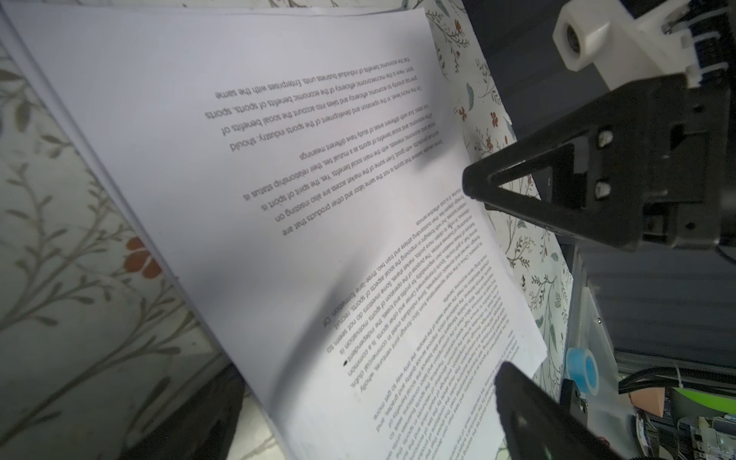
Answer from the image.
In this image, the depth of the surface at (437, 322) is roughly 17.1 cm.
From the viewpoint of this photo, the surface at (670, 291) is 40.1 cm away.
The depth of the surface at (326, 112) is 13.7 cm.
How much farther the surface at (510, 343) is than the surface at (508, 411) from the camera: 14.3 cm.
From the viewpoint of this photo, the surface at (450, 57) is 23.5 cm away.
The camera is separated from the surface at (469, 137) by 23.9 cm.
